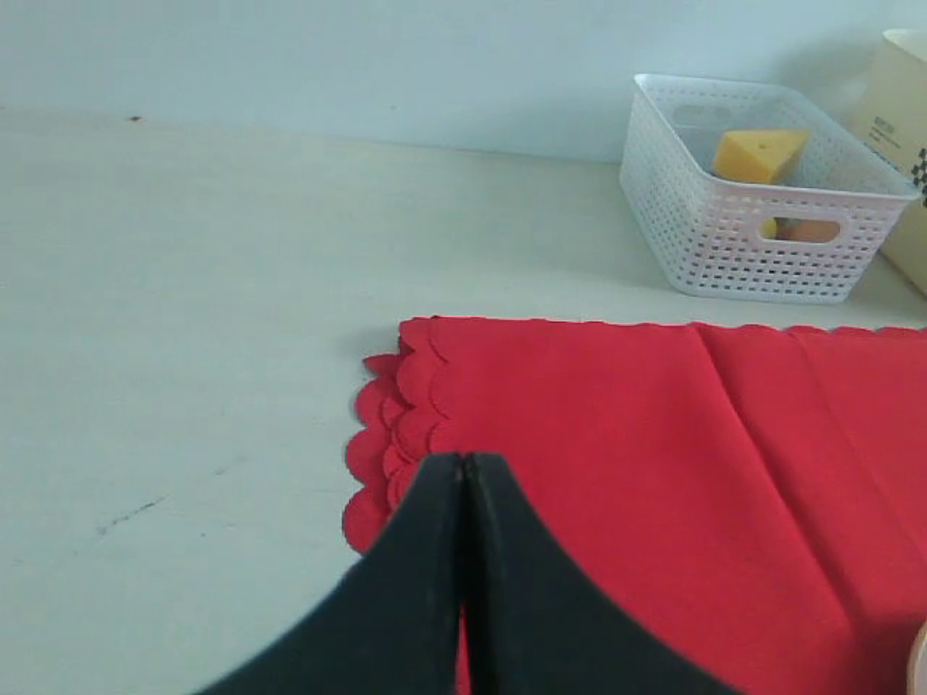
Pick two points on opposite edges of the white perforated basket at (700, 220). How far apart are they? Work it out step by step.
Actual size ≈ 22.3 cm
Edge pixels: (620, 180), (905, 204)
Size in the image = √((905 − 620)² + (204 − 180)²) = 286 px
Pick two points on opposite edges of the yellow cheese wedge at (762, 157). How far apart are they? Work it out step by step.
Actual size ≈ 6.0 cm
Edge pixels: (716, 157), (800, 157)
Size in the image = 800 − 716 = 84 px
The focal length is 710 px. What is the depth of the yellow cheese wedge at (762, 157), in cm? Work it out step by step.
Distance = focal length × actual size / size in the image = 710 × 6.0 / 84 = 50.7 cm
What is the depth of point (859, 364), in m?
0.439
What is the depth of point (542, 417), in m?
0.373
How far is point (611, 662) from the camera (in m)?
0.063
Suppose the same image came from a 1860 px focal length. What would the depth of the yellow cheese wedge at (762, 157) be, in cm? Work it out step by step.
Distance = focal length × actual size / size in the image = 1860 × 6.0 / 84 = 132.9 cm
